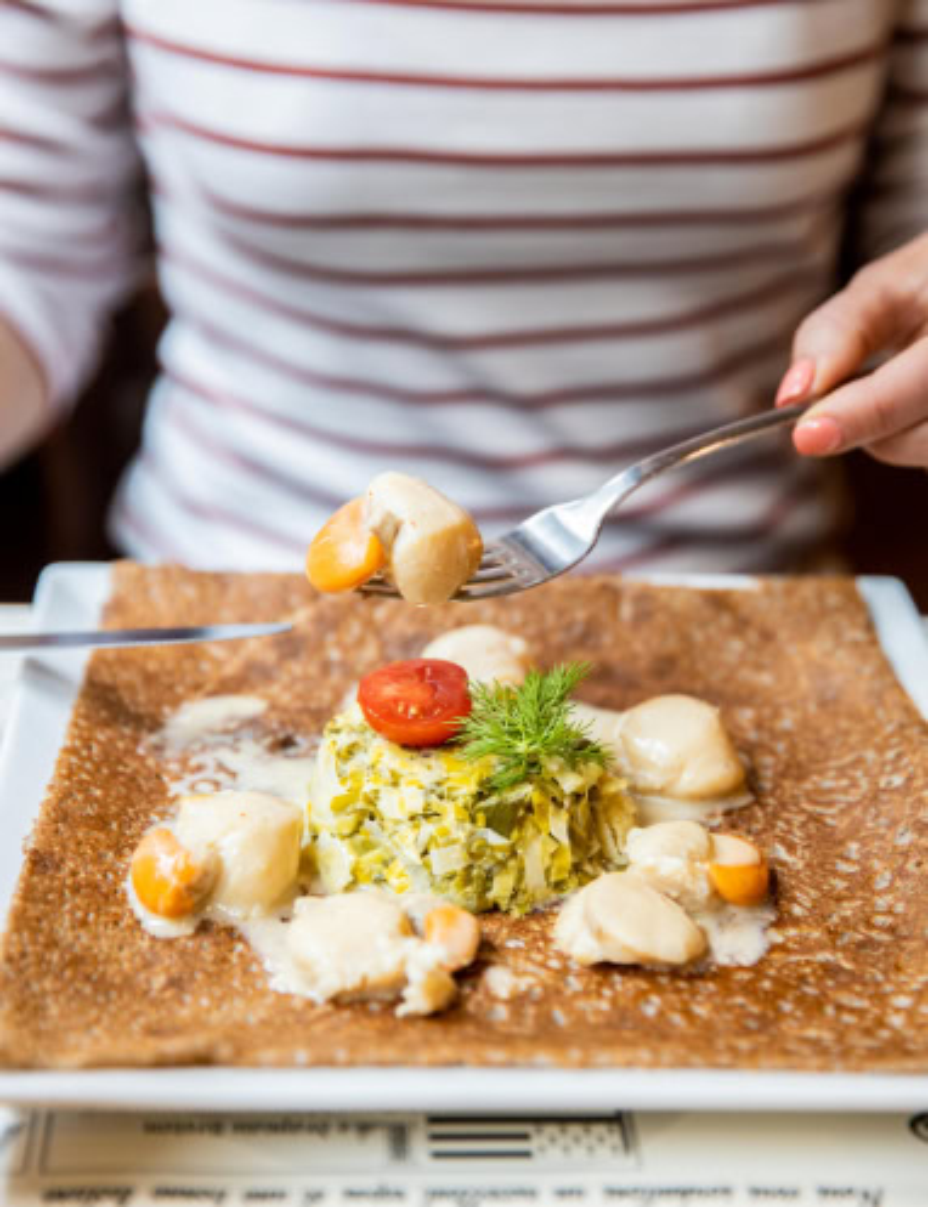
1. Quick one: depth of the dill sprig at column 528, row 727, in inches? Roughly is fine.
20
2. Of the cherry tomato half at column 416, row 700 and point column 385, row 346, which one is farther from the camera?
point column 385, row 346
3. Which has the larger depth value, the silver fork at column 589, row 513 or point column 83, row 1021?
silver fork at column 589, row 513
4. Distance from the cherry tomato half at column 416, row 700 to the silver fork at column 589, row 513, in inches? Roughly is fine.
3
5. For this image, determine the depth of the leek filling at column 457, row 822. I need it in inches. Roughly is fine.
19
